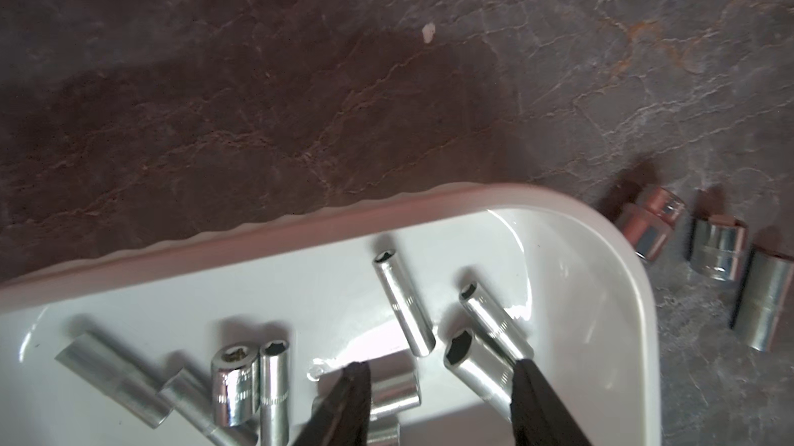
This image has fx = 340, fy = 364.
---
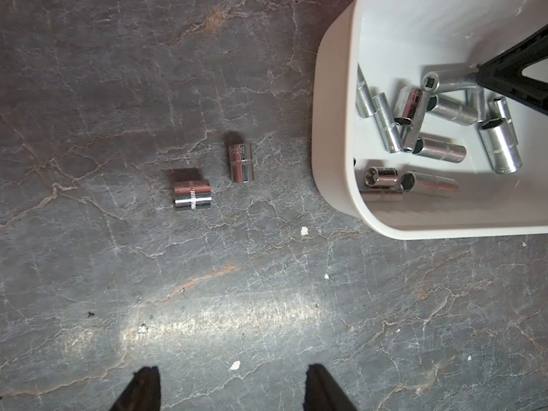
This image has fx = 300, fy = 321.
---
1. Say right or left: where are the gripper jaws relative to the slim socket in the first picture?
right
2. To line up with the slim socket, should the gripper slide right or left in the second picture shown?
right
